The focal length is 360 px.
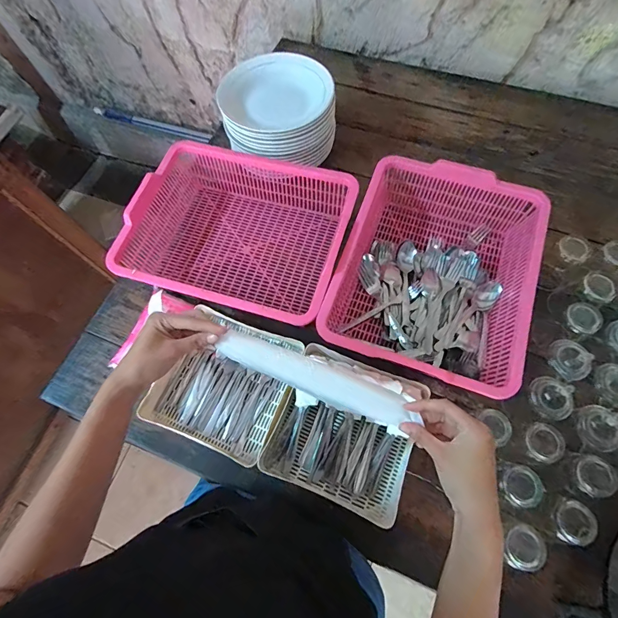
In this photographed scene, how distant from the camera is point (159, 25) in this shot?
47.09 inches

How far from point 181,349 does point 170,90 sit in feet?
4.710

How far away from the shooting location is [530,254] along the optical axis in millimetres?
605

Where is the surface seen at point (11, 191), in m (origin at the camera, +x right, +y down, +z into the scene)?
(-0.712, -0.281, 0.871)

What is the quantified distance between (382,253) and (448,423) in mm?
400

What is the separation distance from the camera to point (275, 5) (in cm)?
99.2

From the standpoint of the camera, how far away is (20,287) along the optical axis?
0.960 m

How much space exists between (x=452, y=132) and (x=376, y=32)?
368 millimetres

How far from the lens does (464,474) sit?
34.4cm

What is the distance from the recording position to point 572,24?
76.7cm

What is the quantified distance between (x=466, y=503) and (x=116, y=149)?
78.67 inches

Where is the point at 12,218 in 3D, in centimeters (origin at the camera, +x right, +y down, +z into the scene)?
(-72.8, -22.1, 89.2)

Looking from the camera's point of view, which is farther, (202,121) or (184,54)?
(202,121)

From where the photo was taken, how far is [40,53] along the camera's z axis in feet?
4.879

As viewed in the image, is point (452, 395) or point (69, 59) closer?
point (452, 395)

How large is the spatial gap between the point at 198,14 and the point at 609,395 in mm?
1407

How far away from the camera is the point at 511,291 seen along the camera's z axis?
626mm

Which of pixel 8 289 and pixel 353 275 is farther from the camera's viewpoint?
pixel 8 289

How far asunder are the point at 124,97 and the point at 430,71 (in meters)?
1.271

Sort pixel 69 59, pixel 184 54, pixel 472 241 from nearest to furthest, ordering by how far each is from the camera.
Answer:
1. pixel 472 241
2. pixel 184 54
3. pixel 69 59

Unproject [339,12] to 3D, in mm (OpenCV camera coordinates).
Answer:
(80, -772, 947)

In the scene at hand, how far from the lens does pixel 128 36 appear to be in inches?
49.47

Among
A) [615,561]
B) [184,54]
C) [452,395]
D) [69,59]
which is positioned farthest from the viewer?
[69,59]
